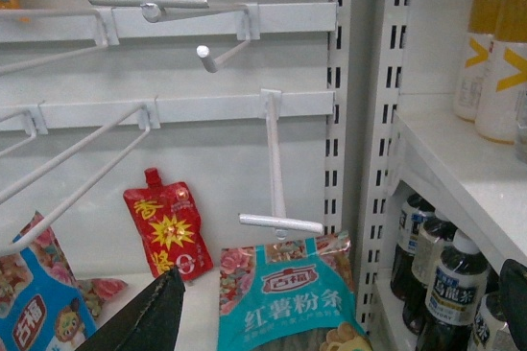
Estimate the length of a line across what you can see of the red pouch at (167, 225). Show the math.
True size: about 8.9 cm
Opposite edges: (140, 235), (199, 214)
Size in pixels = sqrt((199 - 140)^2 + (235 - 214)^2) = 63 px
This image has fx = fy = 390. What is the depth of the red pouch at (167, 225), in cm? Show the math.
Distance from the camera = focal length * true size / size in pixels = 390 * 8.9 / 63 = 55.1 cm
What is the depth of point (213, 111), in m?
0.465
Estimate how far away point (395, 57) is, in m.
0.490
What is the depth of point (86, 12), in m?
0.394
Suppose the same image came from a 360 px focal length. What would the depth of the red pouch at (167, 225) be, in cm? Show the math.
Distance from the camera = focal length * true size / size in pixels = 360 * 8.9 / 63 = 50.9 cm
